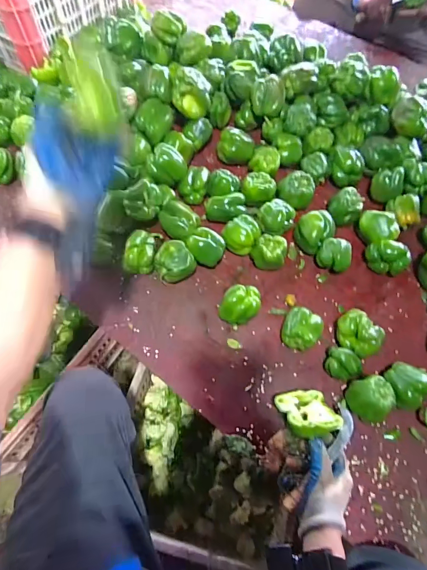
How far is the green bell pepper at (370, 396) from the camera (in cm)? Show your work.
Endpoints: (344, 398), (396, 399)
Real size ≈ 9.0 cm
Size in the image = √((396 - 344)² + (399 - 398)²) = 52 px
Focal length ≈ 350 px
Distance = focal length · real size / size in the image = 350 · 9.0 / 52 = 60.6 cm
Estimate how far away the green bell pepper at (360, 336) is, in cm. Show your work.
Endpoints: (337, 319), (381, 346)
Real size ≈ 10.0 cm
Size in the image = √((381 - 337)² + (346 - 319)²) = 52 px
Distance = focal length · real size / size in the image = 350 · 10.0 / 52 = 67.3 cm
